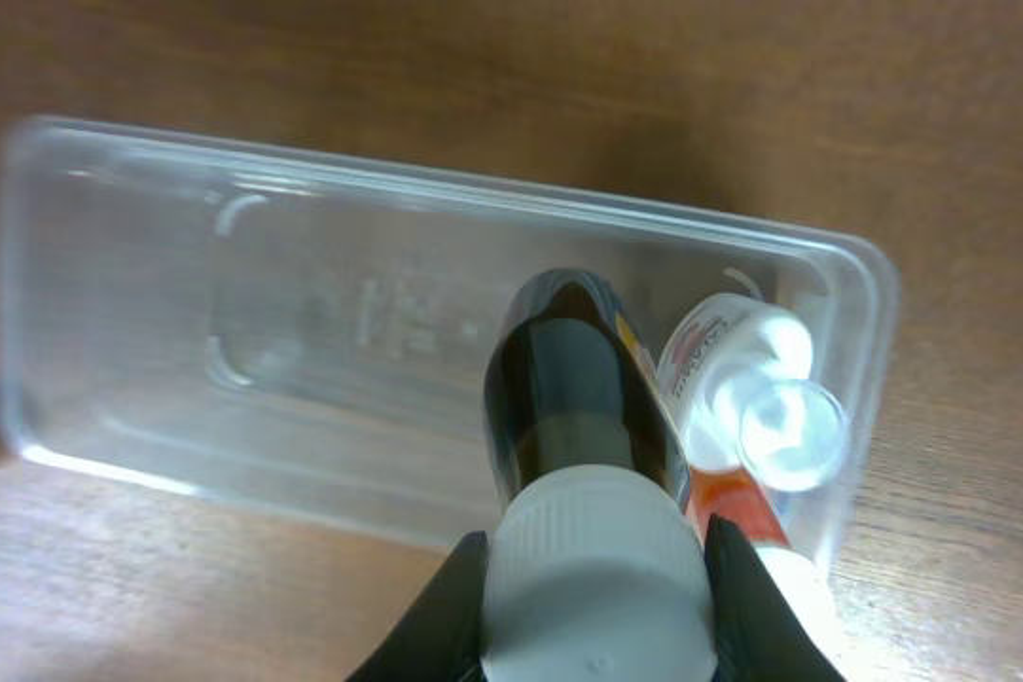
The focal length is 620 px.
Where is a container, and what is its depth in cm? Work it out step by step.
Position in the image: (254, 292)
Opposite edges: (404, 541), (458, 174)
Size in pixels = √((458 - 404)² + (541 - 174)²) = 371 px
Real size ≈ 19.9 cm
Depth = focal length × real size / size in pixels = 620 × 19.9 / 371 = 33.3 cm
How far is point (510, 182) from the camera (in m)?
0.305
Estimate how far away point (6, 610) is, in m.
0.370
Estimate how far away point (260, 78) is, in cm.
31.1
